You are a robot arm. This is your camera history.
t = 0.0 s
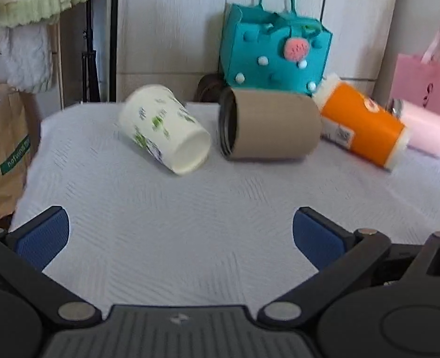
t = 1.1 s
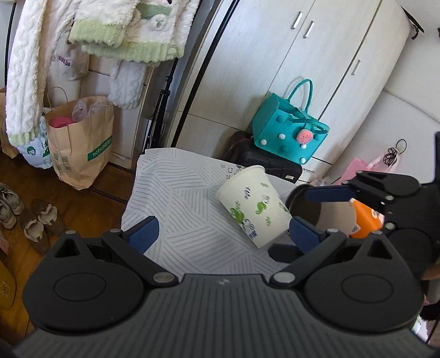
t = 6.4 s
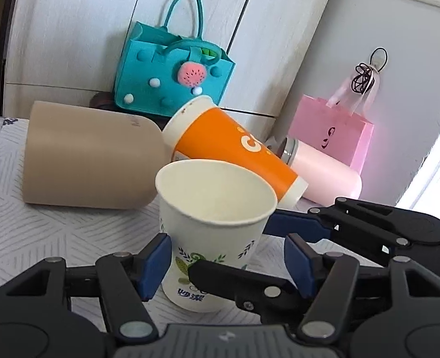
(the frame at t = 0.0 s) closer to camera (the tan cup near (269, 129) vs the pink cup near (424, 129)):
The tan cup.
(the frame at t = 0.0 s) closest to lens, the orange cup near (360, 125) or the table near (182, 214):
The table.
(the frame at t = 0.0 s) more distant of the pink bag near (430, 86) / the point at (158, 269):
The pink bag near (430, 86).
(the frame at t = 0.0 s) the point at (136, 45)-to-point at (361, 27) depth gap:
17.8 centimetres.
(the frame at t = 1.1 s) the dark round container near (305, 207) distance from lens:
25.3 centimetres.
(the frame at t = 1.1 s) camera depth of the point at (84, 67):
74.0 centimetres.
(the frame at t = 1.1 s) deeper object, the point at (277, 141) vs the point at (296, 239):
The point at (277, 141).
